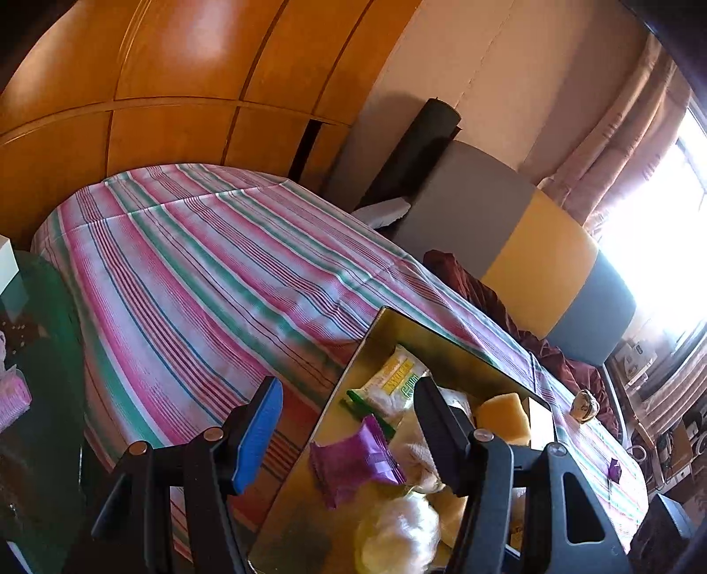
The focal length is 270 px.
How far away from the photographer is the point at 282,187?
22.19 inches

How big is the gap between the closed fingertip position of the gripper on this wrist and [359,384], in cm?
13.8

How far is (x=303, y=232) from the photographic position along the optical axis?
445mm

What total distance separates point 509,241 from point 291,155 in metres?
0.896

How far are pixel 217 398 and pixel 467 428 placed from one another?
18.5cm

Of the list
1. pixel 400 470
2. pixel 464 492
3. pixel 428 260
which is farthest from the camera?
pixel 428 260

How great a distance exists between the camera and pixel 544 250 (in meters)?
0.805

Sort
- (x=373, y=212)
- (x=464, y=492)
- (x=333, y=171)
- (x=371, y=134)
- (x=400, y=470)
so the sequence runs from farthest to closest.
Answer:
(x=333, y=171)
(x=371, y=134)
(x=373, y=212)
(x=400, y=470)
(x=464, y=492)

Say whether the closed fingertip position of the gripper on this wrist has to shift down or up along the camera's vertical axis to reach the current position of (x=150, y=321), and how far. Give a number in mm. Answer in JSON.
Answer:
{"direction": "up", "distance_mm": 22}

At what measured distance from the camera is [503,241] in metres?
0.862

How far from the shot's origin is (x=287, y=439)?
19.2cm

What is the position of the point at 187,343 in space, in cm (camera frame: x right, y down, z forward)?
(-14.4, 3.2, 21.3)

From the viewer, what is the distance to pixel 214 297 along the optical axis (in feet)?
0.875

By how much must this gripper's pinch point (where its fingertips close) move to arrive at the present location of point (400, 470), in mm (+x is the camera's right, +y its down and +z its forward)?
(37, 77, 30)

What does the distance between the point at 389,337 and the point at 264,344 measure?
0.139m

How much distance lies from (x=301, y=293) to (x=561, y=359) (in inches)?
22.63

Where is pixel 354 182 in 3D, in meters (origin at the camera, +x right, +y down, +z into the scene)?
(0.038, -0.641, 1.280)

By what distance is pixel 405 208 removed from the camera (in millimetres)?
925

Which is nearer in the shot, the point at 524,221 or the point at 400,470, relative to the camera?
the point at 400,470

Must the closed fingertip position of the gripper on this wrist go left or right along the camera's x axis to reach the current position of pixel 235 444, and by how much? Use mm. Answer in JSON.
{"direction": "left", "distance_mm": 34}

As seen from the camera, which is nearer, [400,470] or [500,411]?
[400,470]

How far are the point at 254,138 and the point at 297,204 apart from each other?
1.417 ft

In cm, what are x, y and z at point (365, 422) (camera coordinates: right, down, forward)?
(1.3, 8.2, 18.3)

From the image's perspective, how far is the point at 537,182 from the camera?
0.889 meters

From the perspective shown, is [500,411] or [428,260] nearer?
[500,411]

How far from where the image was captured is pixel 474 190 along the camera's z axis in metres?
0.863

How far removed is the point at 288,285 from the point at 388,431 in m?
0.209
